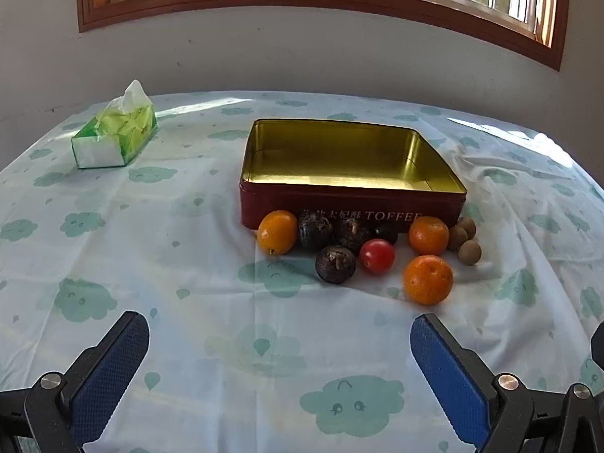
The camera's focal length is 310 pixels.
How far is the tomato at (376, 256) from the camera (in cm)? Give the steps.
Physical size ~ 3.1 cm
Opposite edges: (368, 272), (385, 240)
Size in pixels = sqrt((385 - 368)**2 + (272 - 240)**2) = 36 px
Distance from the camera = focal length * physical size / size in pixels = 310 * 3.1 / 36 = 26.7 cm
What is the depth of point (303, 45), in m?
0.719
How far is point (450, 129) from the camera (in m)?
0.568
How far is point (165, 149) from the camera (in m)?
0.450
